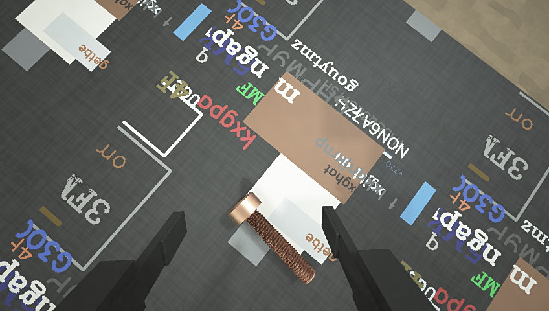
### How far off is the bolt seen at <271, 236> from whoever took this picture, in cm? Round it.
Approximately 24 cm.

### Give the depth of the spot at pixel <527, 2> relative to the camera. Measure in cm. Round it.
Somewhere near 102 cm.

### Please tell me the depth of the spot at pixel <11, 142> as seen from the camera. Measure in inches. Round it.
About 11 in.

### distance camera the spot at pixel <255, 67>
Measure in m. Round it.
0.30 m, roughly.

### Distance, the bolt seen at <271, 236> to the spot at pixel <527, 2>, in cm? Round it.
Roughly 162 cm in a straight line.

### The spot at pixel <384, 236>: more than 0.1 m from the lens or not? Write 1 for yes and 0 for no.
1

